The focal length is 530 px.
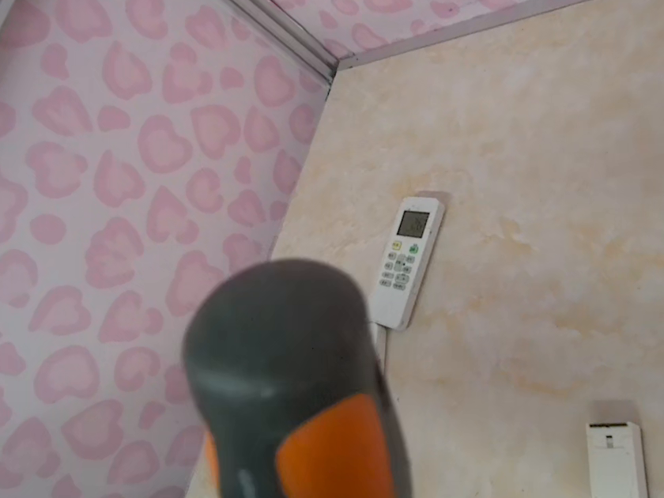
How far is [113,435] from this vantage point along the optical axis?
73.4cm

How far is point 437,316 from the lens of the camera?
1.632 feet

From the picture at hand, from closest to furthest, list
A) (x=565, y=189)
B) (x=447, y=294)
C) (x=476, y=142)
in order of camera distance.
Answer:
1. (x=565, y=189)
2. (x=447, y=294)
3. (x=476, y=142)

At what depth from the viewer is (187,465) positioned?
2.615ft

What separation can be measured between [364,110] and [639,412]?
1.633 ft

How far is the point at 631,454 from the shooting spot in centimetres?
31.5

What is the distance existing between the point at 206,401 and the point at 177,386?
0.75 m

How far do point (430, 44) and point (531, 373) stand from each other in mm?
416

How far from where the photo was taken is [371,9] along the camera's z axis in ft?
2.33

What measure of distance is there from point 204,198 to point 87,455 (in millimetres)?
350

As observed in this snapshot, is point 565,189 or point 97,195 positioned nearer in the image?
point 565,189

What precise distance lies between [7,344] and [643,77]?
0.72m

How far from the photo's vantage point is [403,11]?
688mm

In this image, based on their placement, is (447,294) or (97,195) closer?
(447,294)

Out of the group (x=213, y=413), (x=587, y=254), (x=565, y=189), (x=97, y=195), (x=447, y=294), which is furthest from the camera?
(x=97, y=195)

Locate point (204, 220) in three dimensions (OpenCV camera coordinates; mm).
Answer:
(-179, -37, 787)

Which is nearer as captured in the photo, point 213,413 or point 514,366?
point 213,413

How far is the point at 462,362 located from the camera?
458mm

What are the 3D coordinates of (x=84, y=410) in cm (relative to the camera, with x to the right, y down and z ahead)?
(-31.1, 19.3, 71.3)

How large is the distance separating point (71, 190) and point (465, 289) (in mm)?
495

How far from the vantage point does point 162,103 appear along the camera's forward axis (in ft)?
2.43

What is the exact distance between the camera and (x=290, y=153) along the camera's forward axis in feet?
2.83

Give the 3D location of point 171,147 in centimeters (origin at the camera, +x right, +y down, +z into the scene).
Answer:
(-21.5, -12.9, 75.1)
